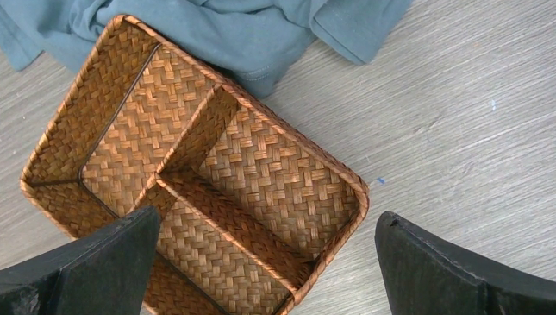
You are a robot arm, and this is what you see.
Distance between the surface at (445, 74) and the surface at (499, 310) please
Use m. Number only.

0.302

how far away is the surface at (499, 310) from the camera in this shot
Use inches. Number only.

2.7

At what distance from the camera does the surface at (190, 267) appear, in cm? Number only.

38.1

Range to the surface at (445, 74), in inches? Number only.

13.1

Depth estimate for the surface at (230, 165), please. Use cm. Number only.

37.2

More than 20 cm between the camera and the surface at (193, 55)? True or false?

True

